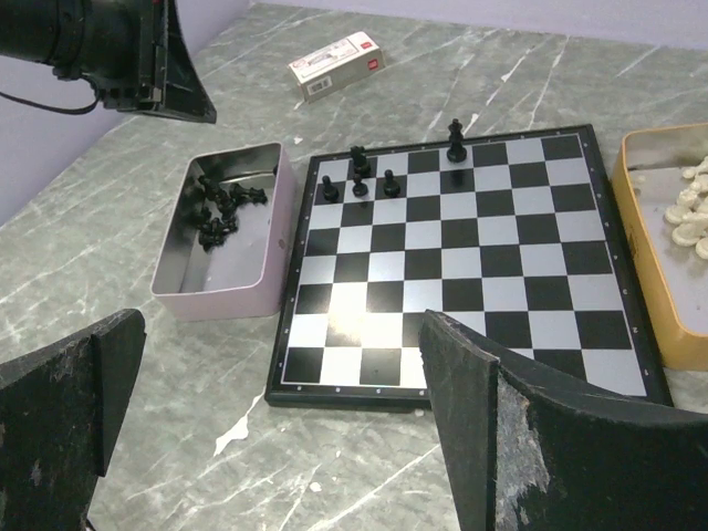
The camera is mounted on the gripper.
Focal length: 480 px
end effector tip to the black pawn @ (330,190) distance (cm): 36.2
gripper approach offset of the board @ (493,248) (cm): 19.1
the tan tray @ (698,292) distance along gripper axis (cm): 13.0
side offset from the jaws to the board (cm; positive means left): -17.1
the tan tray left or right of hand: right
